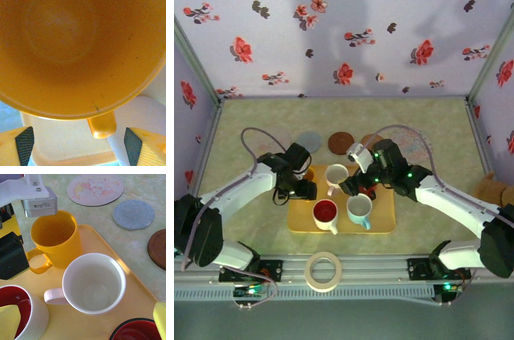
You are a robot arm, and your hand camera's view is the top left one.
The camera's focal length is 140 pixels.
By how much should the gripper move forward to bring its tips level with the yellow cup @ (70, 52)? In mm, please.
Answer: About 62 mm
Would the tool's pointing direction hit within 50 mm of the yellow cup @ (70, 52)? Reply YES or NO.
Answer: YES
